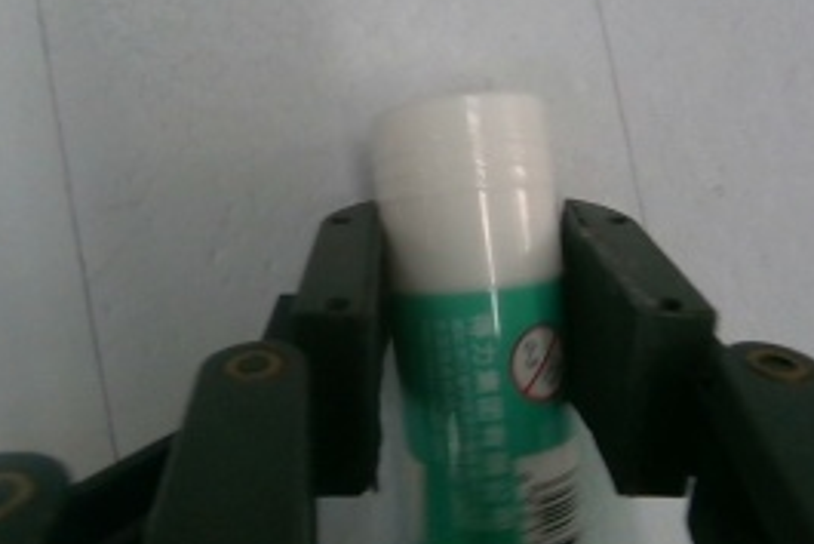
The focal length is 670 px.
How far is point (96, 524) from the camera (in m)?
0.063
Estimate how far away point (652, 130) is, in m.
0.114
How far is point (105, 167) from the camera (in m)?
0.112
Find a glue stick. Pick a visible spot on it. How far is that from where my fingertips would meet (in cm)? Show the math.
Where the fingertips would meet: at (466, 259), depth: about 11.2 cm
Glue stick: at (462, 145), depth: about 8.5 cm
Ahead = object depth - fingertip depth = 8.5 - 11.2 = -2.7 cm
Right of the fingertips: about -0.3 cm
Down from the fingertips: about -1.6 cm
Distance = sqrt(ahead^2 + right^2 + down^2) = sqrt((-2.7)^2 + (-0.3)^2 + (-1.6)^2) = 3.2 cm
